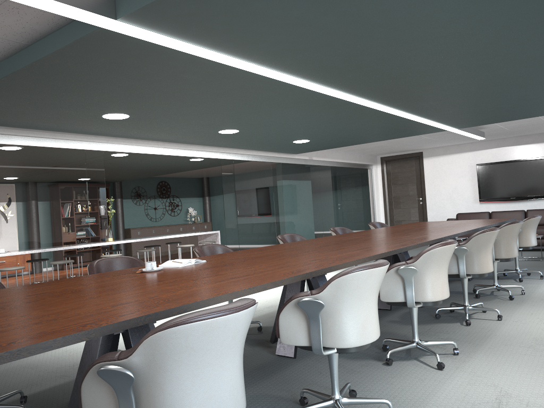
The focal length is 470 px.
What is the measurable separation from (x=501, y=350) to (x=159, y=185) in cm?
1160

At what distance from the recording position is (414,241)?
12.0 ft

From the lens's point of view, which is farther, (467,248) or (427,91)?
(427,91)

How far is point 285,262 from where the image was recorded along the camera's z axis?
285 cm

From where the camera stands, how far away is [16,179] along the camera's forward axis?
4.83 meters

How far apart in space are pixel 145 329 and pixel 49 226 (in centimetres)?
341

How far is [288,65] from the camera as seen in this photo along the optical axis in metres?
3.31

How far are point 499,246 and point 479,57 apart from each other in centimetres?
207

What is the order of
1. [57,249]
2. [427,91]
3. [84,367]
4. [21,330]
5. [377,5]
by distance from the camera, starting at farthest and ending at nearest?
[57,249], [427,91], [377,5], [84,367], [21,330]

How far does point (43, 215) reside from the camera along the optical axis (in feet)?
16.5

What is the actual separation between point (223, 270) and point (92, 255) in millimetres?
3362

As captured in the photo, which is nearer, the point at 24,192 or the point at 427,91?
the point at 427,91

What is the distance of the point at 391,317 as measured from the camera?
422 cm

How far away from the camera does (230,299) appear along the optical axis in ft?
6.15

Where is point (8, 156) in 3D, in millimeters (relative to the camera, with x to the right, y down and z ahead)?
(-2674, -483, 4786)

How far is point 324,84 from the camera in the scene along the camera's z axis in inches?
152

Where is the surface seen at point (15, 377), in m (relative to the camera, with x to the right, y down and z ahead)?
(-1.76, 1.19, 3.24)

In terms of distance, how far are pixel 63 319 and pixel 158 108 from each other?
10.0ft

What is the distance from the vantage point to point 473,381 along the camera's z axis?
8.59 feet

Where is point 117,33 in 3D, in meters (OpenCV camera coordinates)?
(-0.83, -0.92, 2.54)

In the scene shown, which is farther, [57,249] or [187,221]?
[187,221]

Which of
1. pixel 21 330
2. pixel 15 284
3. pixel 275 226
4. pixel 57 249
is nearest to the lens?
pixel 21 330

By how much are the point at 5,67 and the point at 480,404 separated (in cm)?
349
